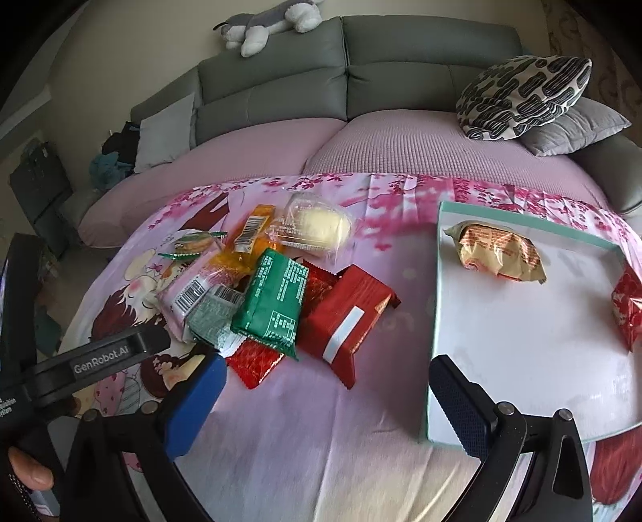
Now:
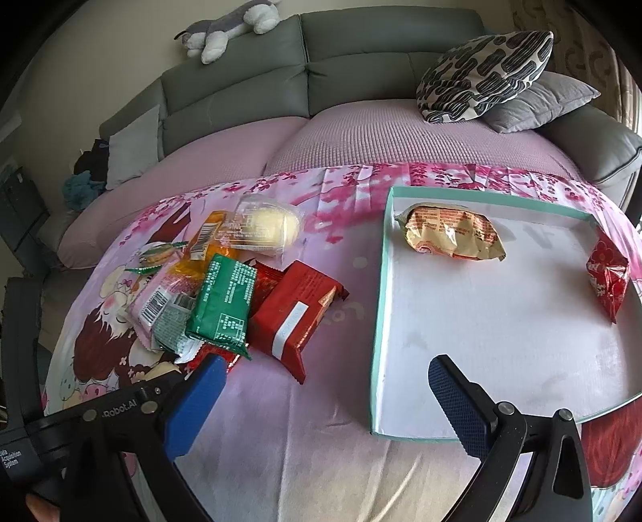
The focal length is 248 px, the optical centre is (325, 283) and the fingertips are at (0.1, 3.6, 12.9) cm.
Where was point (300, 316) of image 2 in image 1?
[356, 321]
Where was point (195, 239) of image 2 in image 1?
[238, 231]
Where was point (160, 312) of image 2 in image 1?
[196, 302]
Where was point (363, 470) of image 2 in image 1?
[405, 477]
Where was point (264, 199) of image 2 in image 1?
[318, 198]
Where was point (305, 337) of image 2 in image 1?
[361, 342]
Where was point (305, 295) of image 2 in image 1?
[362, 300]
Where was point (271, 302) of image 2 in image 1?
[327, 305]
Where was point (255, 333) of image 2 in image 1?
[306, 335]
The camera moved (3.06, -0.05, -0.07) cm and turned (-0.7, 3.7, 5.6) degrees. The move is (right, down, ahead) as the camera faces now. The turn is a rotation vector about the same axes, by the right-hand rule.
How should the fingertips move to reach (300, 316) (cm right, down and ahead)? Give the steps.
In image 1: (356, 321)
Lens distortion: small
With the camera's turn undone = (356, 321) rotated by (0.7, -3.7, -5.6) degrees = (343, 315)
Disparity in x = 343 - 300 = 43 px
Pixels from centre = 343 - 325 = 18 px
Depth = (focal length * move right - pixels from centre * move ahead) / disparity = (248 * 3.06 - 18 * (-0.07)) / 43 = (758.88 - (-1.26)) / 43 = 760.14 / 43 = 17.7 cm
Right of the camera = (x - centre x) * depth / focal length = (300 - 325) * 17.7 / 248 = -1.8 cm
Down from the camera = (y - centre y) * depth / focal length = (316 - 283) * 17.7 / 248 = 2.4 cm
Offset = (right, down, depth) - fingertips = (-1.8, 2.4, 17.7) - (0.1, 3.6, 12.9) = (-1.9, -1.2, 4.8) cm
Is that point where the fingertips would close? no
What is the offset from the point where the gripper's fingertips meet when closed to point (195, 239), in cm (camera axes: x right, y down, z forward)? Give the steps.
In image 1: (238, 231)
Lens distortion: too large to triangulate
Depth ~ 24.0 cm
Right of the camera ~ -14.2 cm
Down from the camera ~ -4.8 cm
Offset = (right, down, depth) - fingertips = (-14.2, -4.8, 24.0) - (0.1, 3.6, 12.9) = (-14.3, -8.4, 11.1) cm
Is that point where the fingertips would close? no
